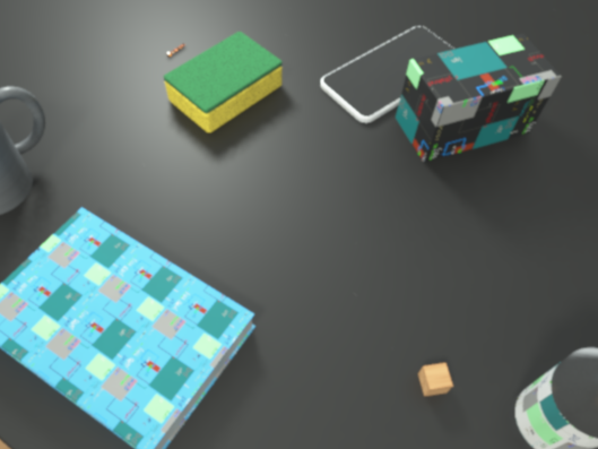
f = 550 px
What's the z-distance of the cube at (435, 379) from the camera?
40.3 cm
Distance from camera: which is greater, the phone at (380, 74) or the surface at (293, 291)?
the phone at (380, 74)
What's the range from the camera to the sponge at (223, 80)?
54.7 cm
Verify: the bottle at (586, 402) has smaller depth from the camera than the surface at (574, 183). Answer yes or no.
yes
